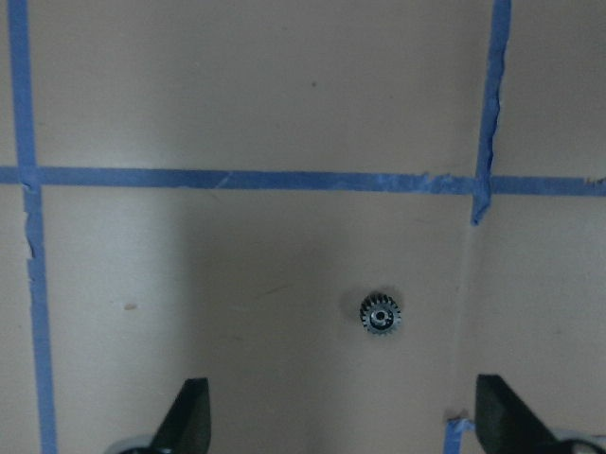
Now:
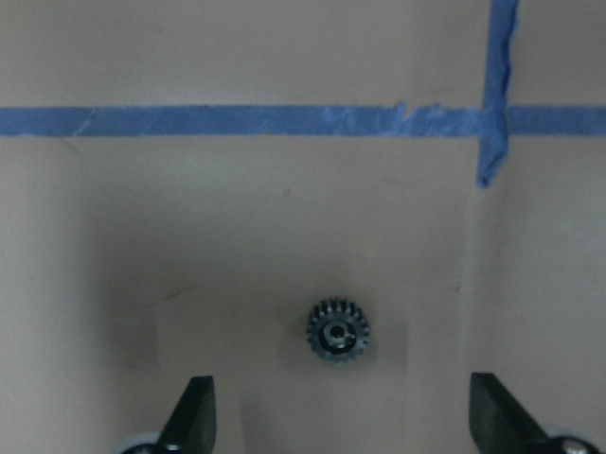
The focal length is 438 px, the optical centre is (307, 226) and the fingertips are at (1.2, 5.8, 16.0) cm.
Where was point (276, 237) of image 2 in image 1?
[343, 254]
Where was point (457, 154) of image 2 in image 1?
[459, 204]
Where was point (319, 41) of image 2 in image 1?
[378, 133]
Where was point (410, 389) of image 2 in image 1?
[422, 354]
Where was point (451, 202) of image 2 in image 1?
[454, 234]
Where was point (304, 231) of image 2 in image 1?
[361, 250]
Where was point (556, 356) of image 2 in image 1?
[515, 335]
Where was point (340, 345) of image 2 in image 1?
[382, 324]
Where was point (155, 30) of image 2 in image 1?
[276, 123]
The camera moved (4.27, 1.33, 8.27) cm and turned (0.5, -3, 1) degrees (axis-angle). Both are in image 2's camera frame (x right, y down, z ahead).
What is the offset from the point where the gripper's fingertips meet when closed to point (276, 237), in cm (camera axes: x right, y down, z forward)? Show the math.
Same point in image 1: (343, 254)
Lens distortion: small
Corrected for the turn = (343, 254) rotated by (-0.5, 3, -1) degrees = (367, 257)
Disparity in x = 367 - 276 = 91 px
Pixels from centre = 367 - 307 = 60 px
Depth = (focal length * move right - pixels from centre * move ahead) / disparity = (438 * 4.27 - 60 * 8.27) / 91 = (1870.26 - 496.2) / 91 = 1374.06 / 91 = 15.1 cm
Right of the camera = (x - centre x) * depth / focal length = (276 - 307) * 15.1 / 438 = -1.1 cm
Down from the camera = (y - centre y) * depth / focal length = (237 - 226) * 15.1 / 438 = 0.4 cm
Offset = (right, down, depth) - fingertips = (-1.1, 0.4, 15.1) - (1.2, 5.8, 16.0) = (-2.3, -5.4, -0.9) cm
Would closing now pinch that exact spot? no
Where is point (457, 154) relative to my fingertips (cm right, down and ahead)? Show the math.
Same point in image 1: (459, 204)
Lens distortion: small
Corrected for the turn = (459, 204) rotated by (-0.5, 3, -1) degrees = (485, 205)
Disparity in y = 205 - 154 = 51 px
Pixels from centre = 205 - 226 = -21 px
Depth = (focal length * move down - pixels from centre * move ahead) / disparity = (438 * 1.33 - (-21) * 8.27) / 51 = (582.54 - (-173.67)) / 51 = 756.21 / 51 = 14.8 cm
Right of the camera = (x - centre x) * depth / focal length = (457 - 307) * 14.8 / 438 = 5.1 cm
Down from the camera = (y - centre y) * depth / focal length = (154 - 226) * 14.8 / 438 = -2.4 cm
Offset = (right, down, depth) - fingertips = (5.1, -2.4, 14.8) - (1.2, 5.8, 16.0) = (3.9, -8.2, -1.2) cm
Would closing now pinch that exact spot? no
